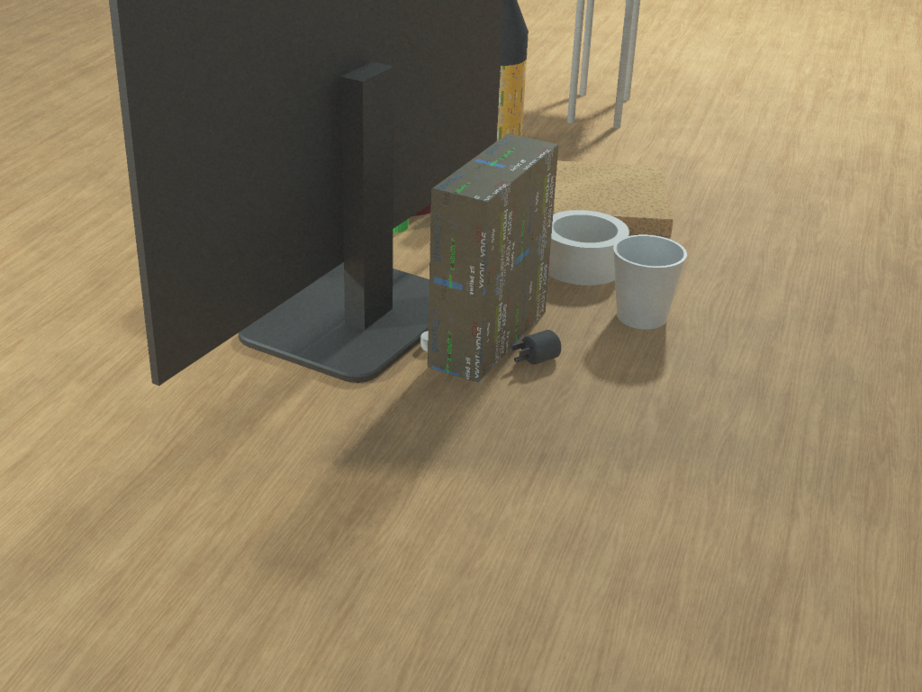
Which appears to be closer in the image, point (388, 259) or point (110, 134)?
point (388, 259)

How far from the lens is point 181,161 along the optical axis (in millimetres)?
1001

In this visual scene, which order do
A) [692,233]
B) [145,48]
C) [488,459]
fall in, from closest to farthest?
[145,48]
[488,459]
[692,233]

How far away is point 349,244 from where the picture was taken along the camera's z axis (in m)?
1.252

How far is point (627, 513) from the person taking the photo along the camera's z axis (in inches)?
41.77

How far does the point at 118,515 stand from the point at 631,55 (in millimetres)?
1208

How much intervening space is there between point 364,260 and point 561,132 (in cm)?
67.5

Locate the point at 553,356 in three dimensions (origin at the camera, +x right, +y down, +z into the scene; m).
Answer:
(0.095, 0.011, 1.262)

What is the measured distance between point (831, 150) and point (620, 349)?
2.282 feet

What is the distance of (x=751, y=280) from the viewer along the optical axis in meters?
1.443

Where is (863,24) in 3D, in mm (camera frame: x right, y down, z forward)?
(781, -622, 2383)

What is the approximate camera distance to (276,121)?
1.099 meters

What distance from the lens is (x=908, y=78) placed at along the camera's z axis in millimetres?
2107

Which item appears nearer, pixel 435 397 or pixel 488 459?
pixel 488 459

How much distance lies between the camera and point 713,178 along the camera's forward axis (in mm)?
1701

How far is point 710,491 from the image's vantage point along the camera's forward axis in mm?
1091

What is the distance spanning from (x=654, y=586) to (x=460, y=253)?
37.1 cm
